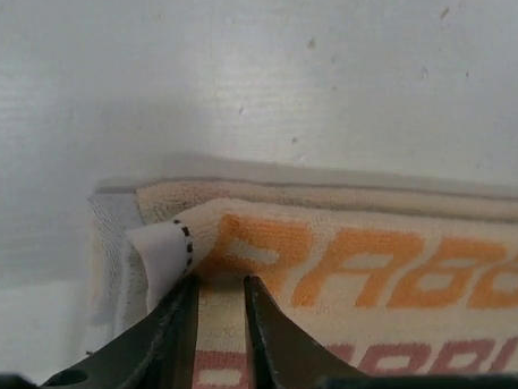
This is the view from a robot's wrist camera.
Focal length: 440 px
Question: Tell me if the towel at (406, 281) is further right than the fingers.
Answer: yes

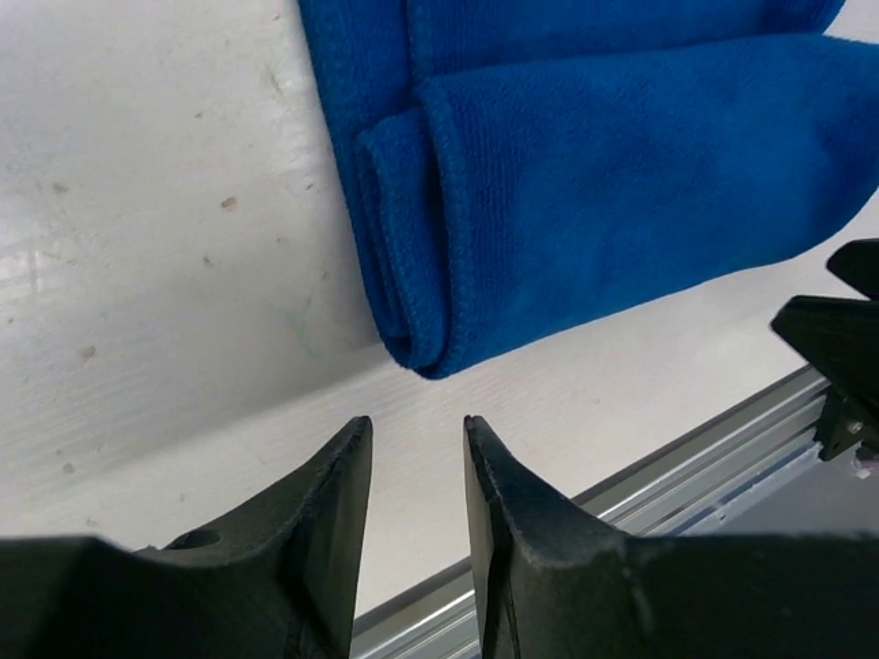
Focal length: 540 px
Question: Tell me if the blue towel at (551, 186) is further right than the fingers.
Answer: yes

